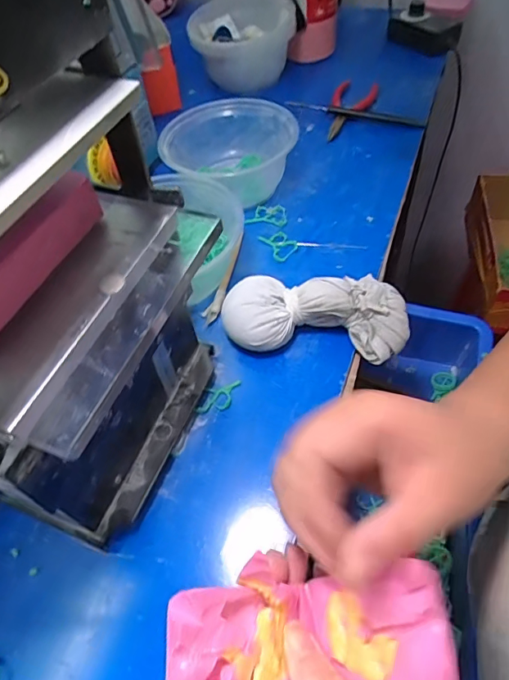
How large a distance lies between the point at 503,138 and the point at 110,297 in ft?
3.386

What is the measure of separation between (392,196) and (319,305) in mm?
196

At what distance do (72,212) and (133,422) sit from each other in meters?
0.132

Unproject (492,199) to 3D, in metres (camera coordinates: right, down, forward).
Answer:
(0.389, -0.229, 0.753)

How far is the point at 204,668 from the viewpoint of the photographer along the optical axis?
16.9 cm

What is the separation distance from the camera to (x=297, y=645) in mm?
196

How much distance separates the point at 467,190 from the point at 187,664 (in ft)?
3.691

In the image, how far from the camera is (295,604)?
0.696 feet

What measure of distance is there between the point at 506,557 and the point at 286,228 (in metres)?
0.321

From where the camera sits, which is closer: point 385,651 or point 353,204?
point 385,651

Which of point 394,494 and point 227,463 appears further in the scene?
point 227,463

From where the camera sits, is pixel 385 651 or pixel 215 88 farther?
pixel 215 88

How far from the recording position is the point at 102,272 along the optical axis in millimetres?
217

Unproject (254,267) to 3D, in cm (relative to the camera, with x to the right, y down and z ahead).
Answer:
(0.0, -6.7, 42.3)

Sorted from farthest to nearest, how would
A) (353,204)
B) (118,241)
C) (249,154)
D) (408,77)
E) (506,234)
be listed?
(506,234), (408,77), (249,154), (353,204), (118,241)

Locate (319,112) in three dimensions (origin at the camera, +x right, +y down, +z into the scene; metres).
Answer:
(0.077, -0.270, 0.547)

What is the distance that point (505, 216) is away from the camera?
0.791 m

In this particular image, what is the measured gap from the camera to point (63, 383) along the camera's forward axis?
17.8cm

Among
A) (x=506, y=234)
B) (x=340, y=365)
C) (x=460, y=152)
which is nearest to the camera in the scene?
(x=340, y=365)

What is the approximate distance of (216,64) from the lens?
58.0cm

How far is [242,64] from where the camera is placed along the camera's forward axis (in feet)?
1.910

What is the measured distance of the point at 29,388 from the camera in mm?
180
